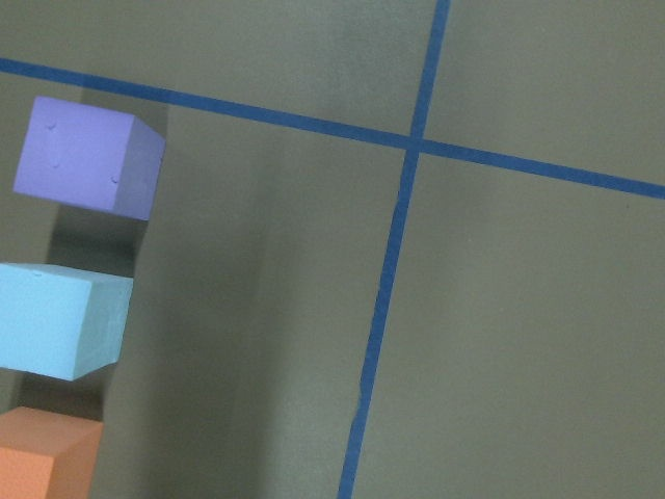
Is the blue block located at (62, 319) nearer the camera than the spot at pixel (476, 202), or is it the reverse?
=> the blue block located at (62, 319)
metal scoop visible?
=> nope
